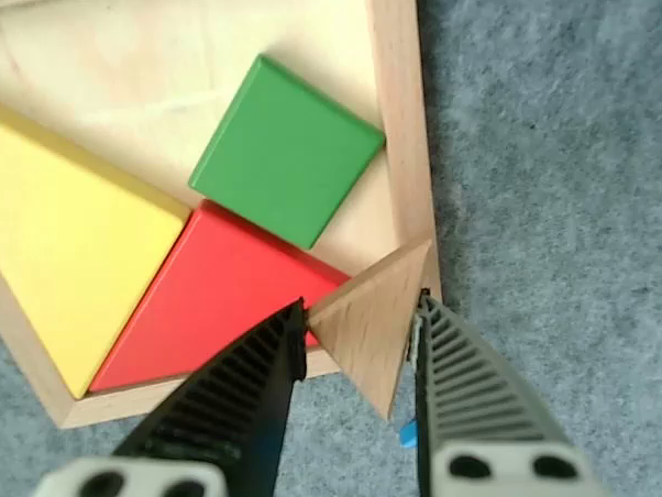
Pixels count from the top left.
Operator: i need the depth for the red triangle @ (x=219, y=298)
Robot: The depth is 13.7 cm.
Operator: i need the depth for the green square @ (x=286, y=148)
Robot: The depth is 11.9 cm.
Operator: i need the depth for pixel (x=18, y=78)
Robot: The depth is 11.5 cm.
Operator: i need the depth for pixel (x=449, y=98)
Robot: The depth is 12.7 cm.
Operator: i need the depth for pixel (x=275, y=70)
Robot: The depth is 11.1 cm.
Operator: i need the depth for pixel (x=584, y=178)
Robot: The depth is 14.0 cm.
